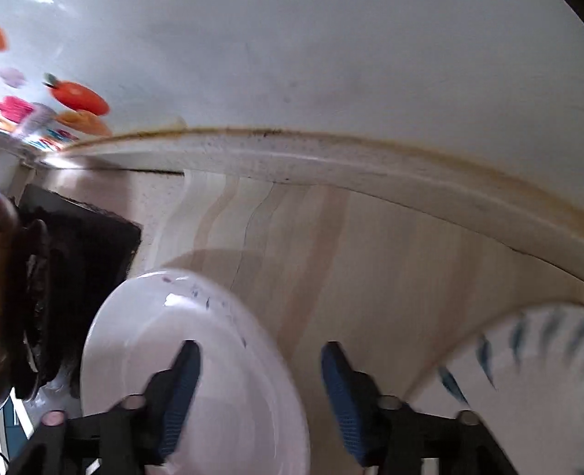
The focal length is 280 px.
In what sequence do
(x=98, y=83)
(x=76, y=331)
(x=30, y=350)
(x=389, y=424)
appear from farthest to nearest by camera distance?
(x=76, y=331) > (x=30, y=350) > (x=98, y=83) > (x=389, y=424)

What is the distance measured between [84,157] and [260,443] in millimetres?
381

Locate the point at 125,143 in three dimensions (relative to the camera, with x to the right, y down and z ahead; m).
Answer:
(-0.158, -0.098, 0.232)

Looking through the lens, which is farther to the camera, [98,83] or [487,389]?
[98,83]

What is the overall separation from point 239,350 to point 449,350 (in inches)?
4.98

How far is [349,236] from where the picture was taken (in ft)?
0.54

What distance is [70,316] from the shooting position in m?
0.23

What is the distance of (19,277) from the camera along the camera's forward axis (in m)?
0.19

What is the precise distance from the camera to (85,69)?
13.0cm

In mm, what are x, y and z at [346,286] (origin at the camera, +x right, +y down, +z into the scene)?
(31, 27, 157)

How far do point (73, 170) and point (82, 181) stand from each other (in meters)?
0.07

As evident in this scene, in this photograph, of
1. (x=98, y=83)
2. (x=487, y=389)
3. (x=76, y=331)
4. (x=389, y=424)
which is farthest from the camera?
(x=76, y=331)

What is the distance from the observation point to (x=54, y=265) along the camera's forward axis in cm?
23.8

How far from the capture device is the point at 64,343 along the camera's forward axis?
0.21 m

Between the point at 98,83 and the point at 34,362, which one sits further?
the point at 34,362

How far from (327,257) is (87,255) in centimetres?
27.2

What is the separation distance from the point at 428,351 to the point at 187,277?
0.15 metres

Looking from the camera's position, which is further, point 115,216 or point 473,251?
point 115,216

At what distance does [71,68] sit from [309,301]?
23.3cm

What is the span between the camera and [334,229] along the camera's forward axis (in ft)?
0.55

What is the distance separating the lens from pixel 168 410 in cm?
6.8

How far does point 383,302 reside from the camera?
14.7 cm

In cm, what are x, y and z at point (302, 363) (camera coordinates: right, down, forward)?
(0.8, 7.3, 15.4)
